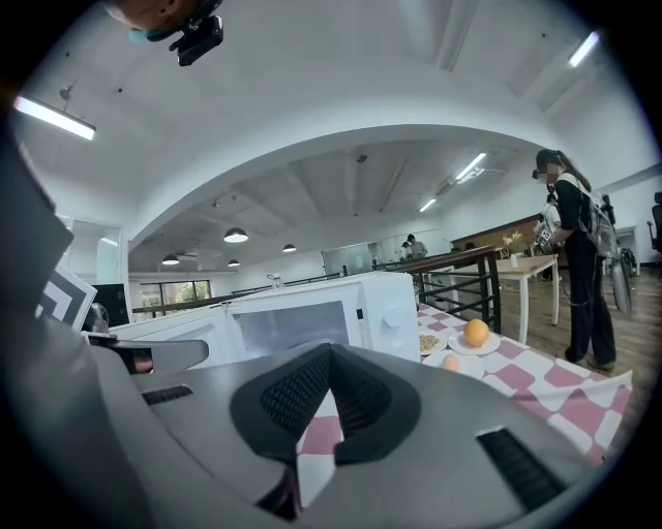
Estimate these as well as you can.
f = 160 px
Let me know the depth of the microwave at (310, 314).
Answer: Roughly 22.5 in.
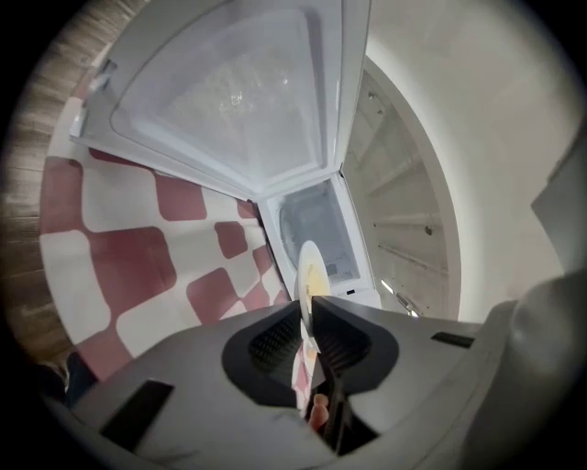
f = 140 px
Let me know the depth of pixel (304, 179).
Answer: Roughly 12.2 in.
